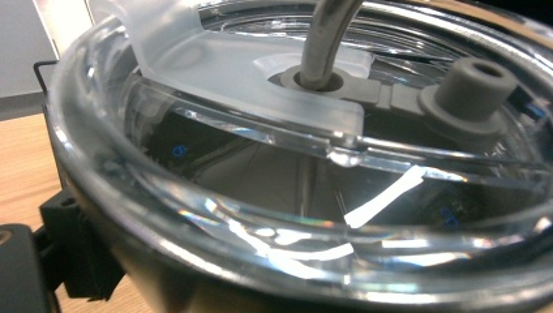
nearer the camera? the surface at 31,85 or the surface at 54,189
The surface at 54,189.

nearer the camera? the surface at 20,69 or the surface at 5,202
The surface at 5,202.

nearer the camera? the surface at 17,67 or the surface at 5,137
The surface at 5,137.

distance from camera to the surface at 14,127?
14.8 in.

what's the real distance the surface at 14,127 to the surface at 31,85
55.2 in.

